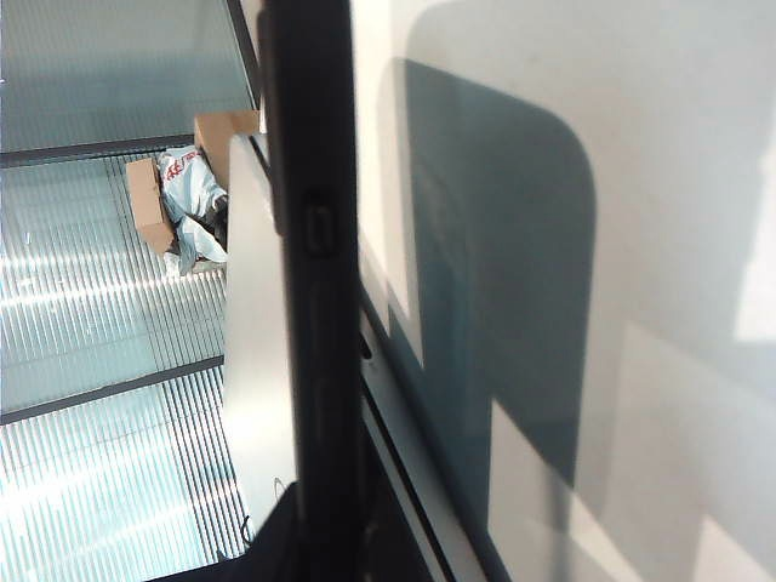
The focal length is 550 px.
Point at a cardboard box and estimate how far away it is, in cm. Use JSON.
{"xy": [152, 223], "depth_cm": 189.6}
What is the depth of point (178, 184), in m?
1.970
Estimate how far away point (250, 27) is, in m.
2.499
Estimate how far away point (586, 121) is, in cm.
8.9
